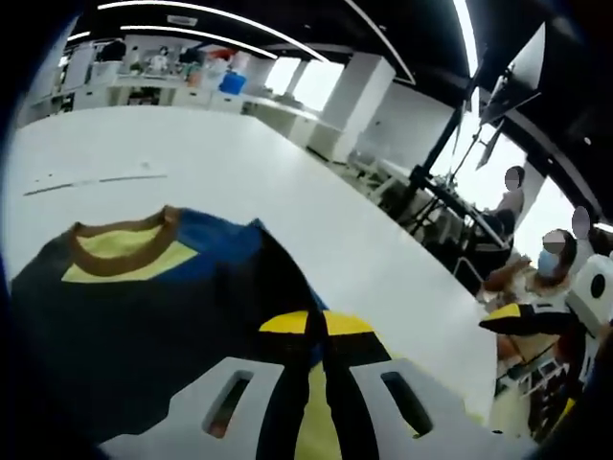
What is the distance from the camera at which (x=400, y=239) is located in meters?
0.401

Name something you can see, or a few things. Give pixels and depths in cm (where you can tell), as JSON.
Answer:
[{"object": "seated person", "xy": [547, 278]}, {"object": "white table", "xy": [316, 192], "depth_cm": 40.3}, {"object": "brown collar", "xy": [120, 241]}]

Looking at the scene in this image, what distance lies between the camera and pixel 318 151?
379.8 cm

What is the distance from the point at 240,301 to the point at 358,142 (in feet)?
15.098

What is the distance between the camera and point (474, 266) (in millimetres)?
1065

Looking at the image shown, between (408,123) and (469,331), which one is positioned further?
(408,123)

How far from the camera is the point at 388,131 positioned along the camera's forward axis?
403.7 centimetres

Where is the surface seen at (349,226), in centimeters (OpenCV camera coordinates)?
(5.8, 0.1, 34.3)

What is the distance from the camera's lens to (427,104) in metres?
3.395

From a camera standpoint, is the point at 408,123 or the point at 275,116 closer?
the point at 275,116

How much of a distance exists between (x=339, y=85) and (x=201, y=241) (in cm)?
453.1

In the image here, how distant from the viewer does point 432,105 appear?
10.949 ft

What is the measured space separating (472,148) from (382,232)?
1.420 m

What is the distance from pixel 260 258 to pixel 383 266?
0.613 feet

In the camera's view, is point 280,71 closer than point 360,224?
No

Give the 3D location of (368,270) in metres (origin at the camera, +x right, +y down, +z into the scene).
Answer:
(0.071, 0.060, 0.262)

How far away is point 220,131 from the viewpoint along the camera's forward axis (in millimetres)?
483

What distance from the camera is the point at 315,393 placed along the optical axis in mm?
109
